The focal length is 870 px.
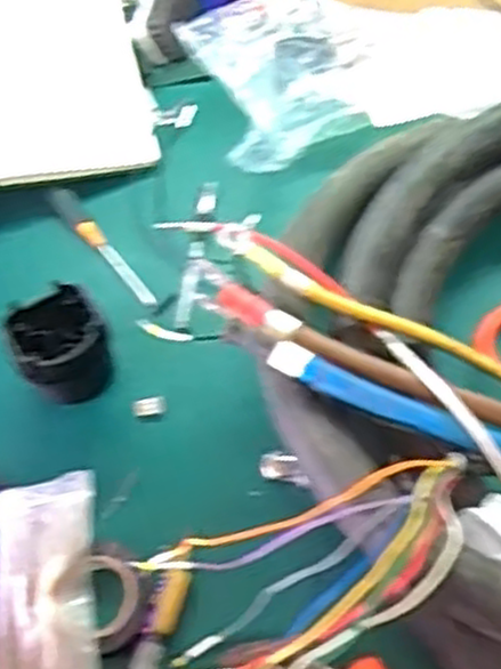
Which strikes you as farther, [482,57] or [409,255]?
[482,57]

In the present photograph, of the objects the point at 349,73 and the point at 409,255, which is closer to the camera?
the point at 409,255

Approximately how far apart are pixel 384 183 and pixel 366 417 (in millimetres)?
218

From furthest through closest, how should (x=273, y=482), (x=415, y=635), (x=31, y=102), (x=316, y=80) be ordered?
1. (x=31, y=102)
2. (x=316, y=80)
3. (x=273, y=482)
4. (x=415, y=635)

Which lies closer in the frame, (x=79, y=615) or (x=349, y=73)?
(x=79, y=615)

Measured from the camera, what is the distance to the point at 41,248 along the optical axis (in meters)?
0.77

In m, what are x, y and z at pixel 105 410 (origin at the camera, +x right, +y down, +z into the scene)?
(-0.112, 0.058, 0.685)

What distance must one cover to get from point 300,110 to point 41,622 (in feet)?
1.58

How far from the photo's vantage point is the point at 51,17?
862 mm

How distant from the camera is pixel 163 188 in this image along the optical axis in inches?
31.48

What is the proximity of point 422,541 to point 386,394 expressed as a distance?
0.335ft

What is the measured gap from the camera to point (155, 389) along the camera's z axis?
68.4 centimetres

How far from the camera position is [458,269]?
686 mm

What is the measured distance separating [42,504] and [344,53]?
444 mm

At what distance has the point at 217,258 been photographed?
638mm

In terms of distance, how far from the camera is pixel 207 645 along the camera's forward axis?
0.57 metres

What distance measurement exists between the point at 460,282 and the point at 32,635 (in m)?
0.40

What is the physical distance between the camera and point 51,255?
763 millimetres

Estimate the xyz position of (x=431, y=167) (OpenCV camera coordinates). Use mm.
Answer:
(146, -134, 685)

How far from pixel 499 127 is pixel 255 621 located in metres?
0.42

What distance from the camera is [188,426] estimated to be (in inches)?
26.42

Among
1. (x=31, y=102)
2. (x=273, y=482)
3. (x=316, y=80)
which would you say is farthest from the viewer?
(x=31, y=102)

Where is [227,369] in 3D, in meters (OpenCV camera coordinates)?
(-0.017, 0.026, 0.675)
